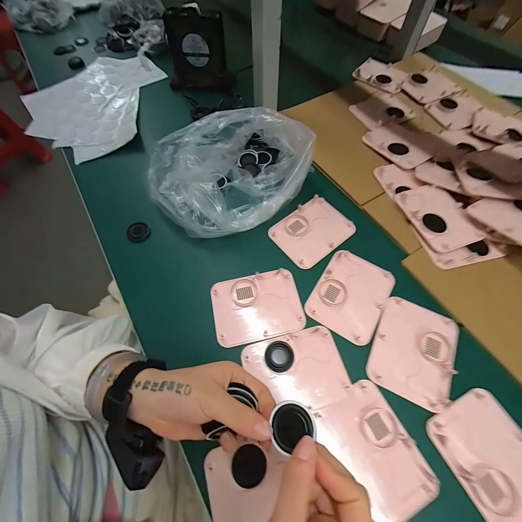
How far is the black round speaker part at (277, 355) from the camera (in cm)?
33.0
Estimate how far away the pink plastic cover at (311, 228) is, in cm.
42.3
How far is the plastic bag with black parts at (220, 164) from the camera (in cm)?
41.2
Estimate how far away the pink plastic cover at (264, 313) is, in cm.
36.5
